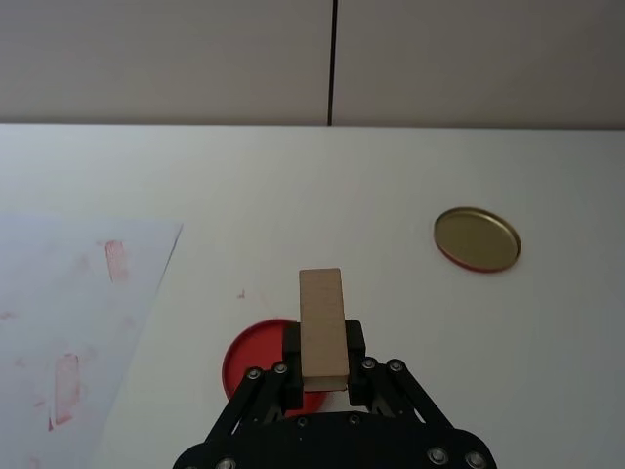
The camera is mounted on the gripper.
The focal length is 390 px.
dist the stamp near (321, 321) to the gold lid near (478, 237) in millimetres?
Answer: 202 millimeters
For this image, determine the depth of the paper near (59, 293). In millimetres, please.
Answer: 269 millimeters
Could you tell me the width of the gold lid near (478, 237) in millimetres?
Answer: 67 millimeters
At what distance from the camera does the gold lid near (478, 237) appear in millimetres?
Answer: 308 millimeters
